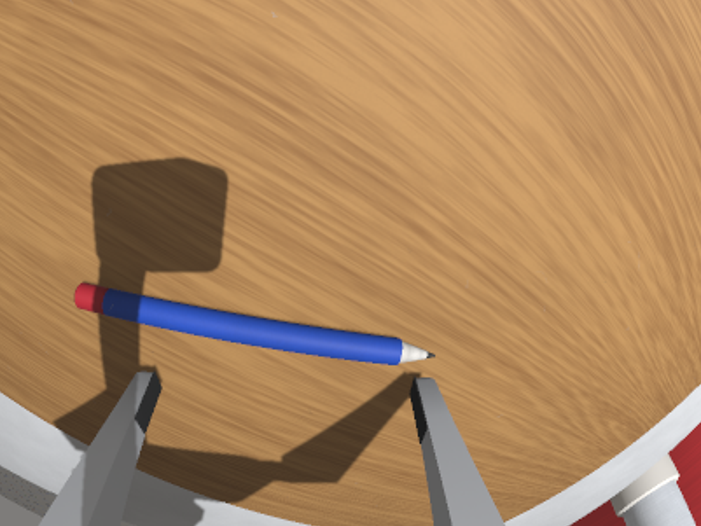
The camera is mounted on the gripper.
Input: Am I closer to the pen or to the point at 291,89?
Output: the pen
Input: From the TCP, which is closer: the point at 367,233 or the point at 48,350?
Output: the point at 367,233
